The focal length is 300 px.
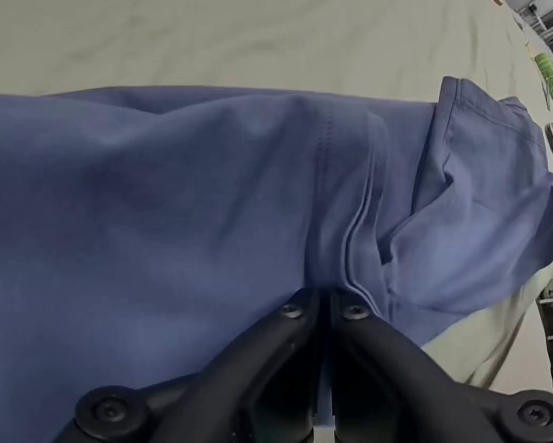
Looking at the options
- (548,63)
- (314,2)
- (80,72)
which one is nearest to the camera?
(80,72)

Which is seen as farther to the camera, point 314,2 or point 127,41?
point 314,2

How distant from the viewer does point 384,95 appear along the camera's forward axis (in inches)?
6.79

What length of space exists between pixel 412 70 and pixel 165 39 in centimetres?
18.1

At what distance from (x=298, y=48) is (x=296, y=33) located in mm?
12

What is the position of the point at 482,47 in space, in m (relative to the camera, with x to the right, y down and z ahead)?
(0.273, -0.226, 0.282)

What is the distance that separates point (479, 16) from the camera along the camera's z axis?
322 mm

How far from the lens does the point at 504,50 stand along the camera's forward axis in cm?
33.0

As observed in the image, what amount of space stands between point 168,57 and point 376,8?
0.604 ft

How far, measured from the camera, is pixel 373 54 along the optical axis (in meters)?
0.176

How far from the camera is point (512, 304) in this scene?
197 mm

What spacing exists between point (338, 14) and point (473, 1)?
411 mm

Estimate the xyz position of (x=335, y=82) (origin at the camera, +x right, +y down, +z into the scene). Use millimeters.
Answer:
(33, -80, 156)

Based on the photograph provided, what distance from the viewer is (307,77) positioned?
5.81 inches

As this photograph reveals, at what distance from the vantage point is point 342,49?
0.537ft

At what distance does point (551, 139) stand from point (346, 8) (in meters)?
0.418

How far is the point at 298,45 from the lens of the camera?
149 millimetres

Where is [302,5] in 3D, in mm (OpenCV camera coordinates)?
(12, -138, 157)

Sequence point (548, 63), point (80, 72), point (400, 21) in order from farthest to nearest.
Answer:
point (548, 63) → point (400, 21) → point (80, 72)

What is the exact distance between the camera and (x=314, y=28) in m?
0.157

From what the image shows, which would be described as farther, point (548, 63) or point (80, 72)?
point (548, 63)

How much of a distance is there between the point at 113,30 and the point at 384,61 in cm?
17.5
